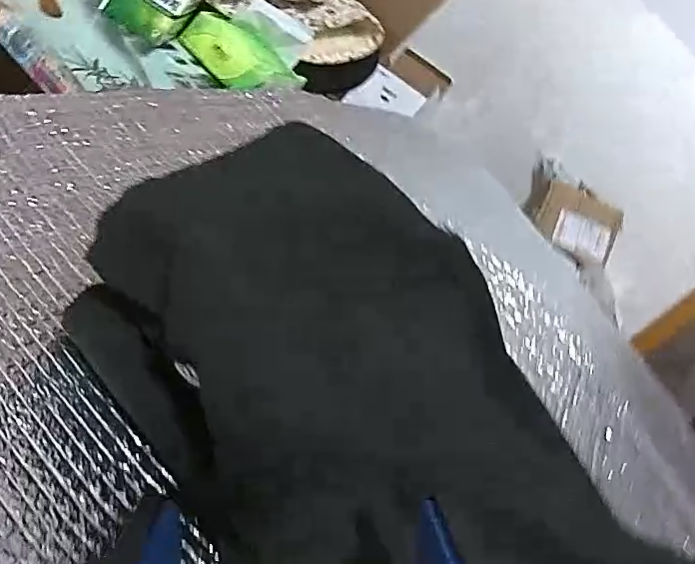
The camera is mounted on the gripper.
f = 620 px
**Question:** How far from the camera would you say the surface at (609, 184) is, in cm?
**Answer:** The depth is 141.2 centimeters.

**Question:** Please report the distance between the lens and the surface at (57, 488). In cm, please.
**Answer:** That's 11.3 centimeters.

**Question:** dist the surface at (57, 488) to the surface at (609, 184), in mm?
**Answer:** roughly 1509 millimeters

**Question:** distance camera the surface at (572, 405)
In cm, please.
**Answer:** It's roughly 37.6 centimeters from the lens.

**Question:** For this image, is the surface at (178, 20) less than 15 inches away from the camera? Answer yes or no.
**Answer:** No.

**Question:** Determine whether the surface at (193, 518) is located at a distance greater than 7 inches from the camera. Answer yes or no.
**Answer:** No.

